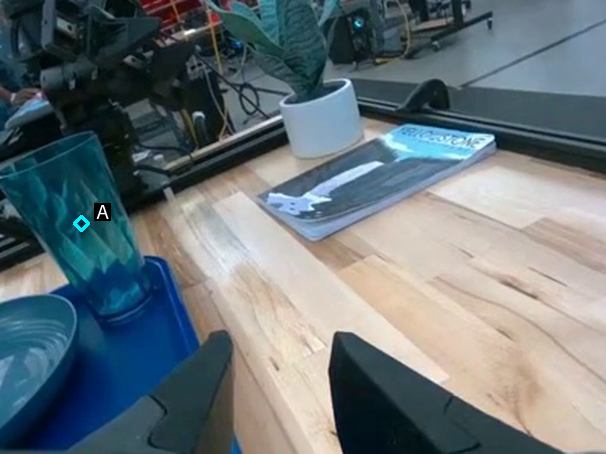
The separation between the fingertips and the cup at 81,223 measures 12.6 in.
